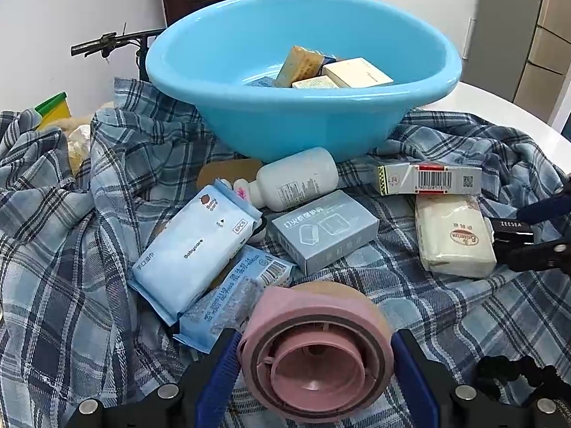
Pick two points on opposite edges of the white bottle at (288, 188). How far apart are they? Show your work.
True span ~ 3.9 cm
Edges: (278, 160), (295, 206)
Span in pixels = sqrt((295 - 278)**2 + (206 - 160)**2) = 49 px
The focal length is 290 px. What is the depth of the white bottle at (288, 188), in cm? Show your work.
Depth = focal length * true span / span in pixels = 290 * 3.9 / 49 = 23.1 cm
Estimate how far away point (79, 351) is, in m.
0.126
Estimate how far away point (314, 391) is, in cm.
10.6
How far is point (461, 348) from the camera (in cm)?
17.3
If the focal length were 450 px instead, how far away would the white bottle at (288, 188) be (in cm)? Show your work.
Depth = focal length * true span / span in pixels = 450 * 3.9 / 49 = 35.8 cm
